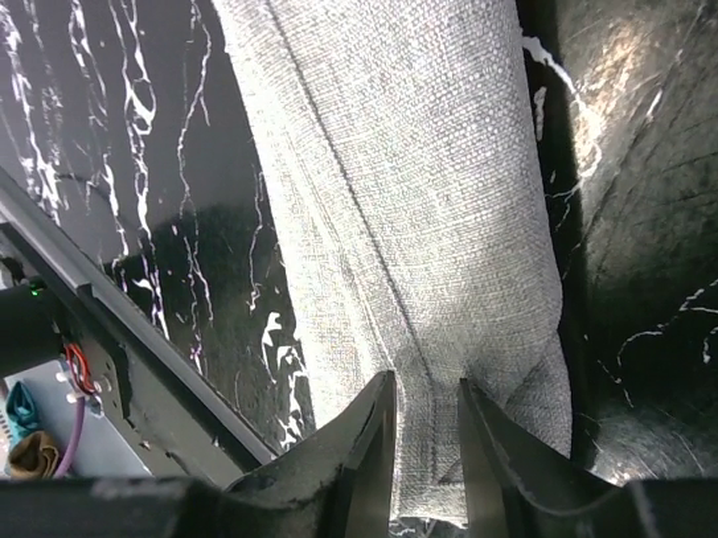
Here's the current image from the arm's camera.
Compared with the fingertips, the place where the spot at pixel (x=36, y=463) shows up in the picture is lower.
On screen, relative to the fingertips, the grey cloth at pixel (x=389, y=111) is higher.
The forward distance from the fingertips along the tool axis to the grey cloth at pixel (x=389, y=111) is 37 millimetres.
